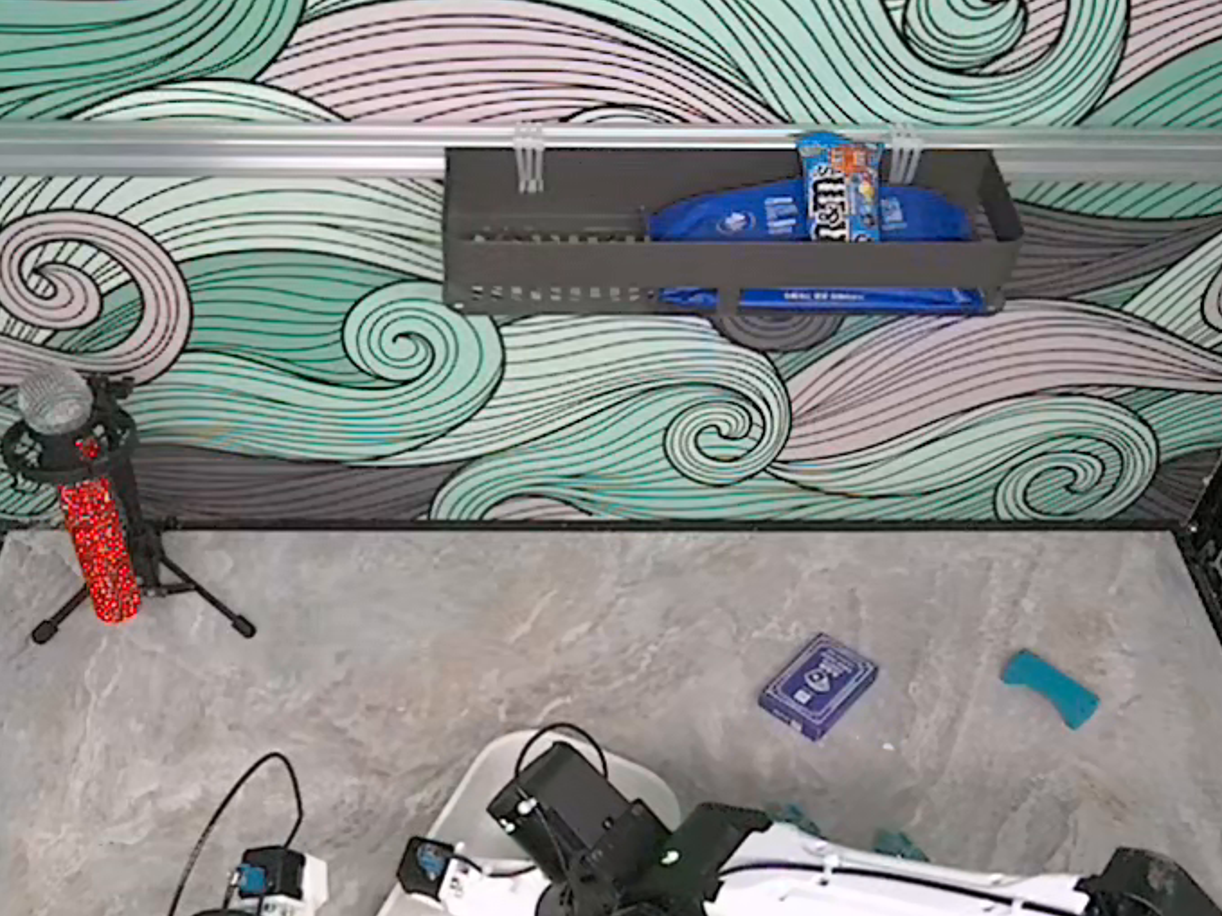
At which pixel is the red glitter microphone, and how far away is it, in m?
(107, 567), 1.047 m
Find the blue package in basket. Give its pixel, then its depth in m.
(844, 195), 0.918 m
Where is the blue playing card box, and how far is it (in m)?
(812, 690), 1.090 m
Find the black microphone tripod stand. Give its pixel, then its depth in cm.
(99, 452), 95.5 cm
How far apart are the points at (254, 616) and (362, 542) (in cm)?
13.2
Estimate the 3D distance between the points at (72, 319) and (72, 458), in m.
0.210
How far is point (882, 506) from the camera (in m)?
1.267
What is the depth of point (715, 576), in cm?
120.4
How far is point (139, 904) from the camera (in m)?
0.988
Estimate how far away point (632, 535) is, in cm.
124.5
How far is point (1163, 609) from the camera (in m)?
1.185
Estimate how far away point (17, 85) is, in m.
0.961
